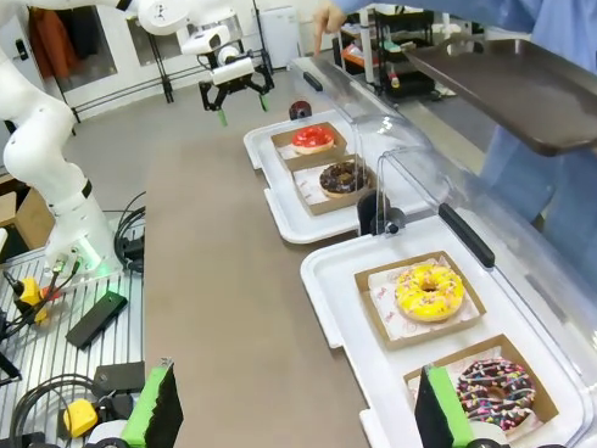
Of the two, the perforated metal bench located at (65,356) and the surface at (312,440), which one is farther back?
I'd go with the perforated metal bench located at (65,356).
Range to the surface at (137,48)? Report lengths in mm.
The surface at (137,48) sits about 3801 millimeters away.
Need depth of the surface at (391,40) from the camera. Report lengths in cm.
I'd estimate 298.7 centimeters.
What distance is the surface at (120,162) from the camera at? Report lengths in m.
3.050 meters.
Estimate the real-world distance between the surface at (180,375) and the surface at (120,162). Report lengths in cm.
Around 282.4 centimeters.
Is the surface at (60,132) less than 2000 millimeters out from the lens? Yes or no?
Yes
